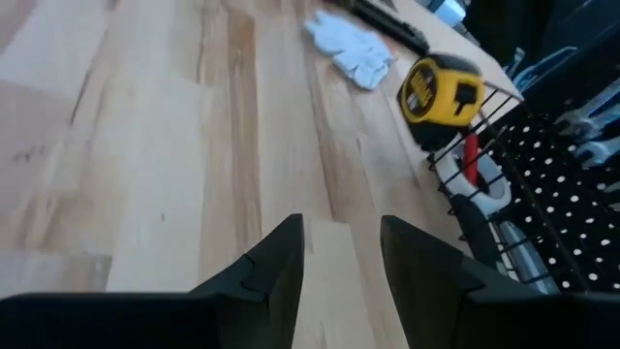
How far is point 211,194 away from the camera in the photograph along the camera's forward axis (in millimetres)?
229

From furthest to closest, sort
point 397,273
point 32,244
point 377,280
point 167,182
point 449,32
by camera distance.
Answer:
point 449,32 > point 377,280 > point 167,182 > point 32,244 > point 397,273

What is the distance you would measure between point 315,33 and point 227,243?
13.98 inches

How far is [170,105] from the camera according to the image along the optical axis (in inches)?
10.00

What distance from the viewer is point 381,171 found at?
367 mm

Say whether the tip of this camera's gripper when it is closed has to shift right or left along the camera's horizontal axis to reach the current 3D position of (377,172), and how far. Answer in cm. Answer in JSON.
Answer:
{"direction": "right", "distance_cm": 6.2}

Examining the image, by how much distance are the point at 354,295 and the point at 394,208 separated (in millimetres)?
124

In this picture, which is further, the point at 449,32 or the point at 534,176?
the point at 449,32

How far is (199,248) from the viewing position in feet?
0.662

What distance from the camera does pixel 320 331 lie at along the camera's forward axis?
21.5 centimetres

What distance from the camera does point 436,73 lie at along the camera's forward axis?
0.301 m

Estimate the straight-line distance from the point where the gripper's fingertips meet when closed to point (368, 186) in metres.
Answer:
0.234

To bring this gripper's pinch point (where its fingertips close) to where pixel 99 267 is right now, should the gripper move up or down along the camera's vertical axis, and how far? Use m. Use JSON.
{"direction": "down", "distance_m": 0.030}

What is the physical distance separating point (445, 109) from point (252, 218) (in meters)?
0.208

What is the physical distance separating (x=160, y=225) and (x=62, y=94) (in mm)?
113

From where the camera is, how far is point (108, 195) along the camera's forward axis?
0.190 metres

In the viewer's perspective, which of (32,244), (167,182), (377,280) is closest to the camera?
(32,244)

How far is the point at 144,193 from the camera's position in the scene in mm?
203

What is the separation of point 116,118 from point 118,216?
0.254ft

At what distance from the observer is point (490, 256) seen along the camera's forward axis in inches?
11.79

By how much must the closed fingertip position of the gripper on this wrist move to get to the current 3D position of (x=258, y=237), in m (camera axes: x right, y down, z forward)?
(-0.052, 0.025, 0.121)

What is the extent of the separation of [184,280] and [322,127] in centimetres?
22.1

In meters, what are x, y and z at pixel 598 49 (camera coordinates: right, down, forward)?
(0.316, -0.142, 0.346)

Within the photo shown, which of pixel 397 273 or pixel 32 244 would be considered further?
pixel 32 244

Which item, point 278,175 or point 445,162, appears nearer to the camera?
point 278,175

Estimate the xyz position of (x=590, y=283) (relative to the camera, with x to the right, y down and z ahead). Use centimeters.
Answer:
(28.0, 10.8, 31.5)

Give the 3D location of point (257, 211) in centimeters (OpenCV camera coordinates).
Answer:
(-4.4, 2.7, 24.2)
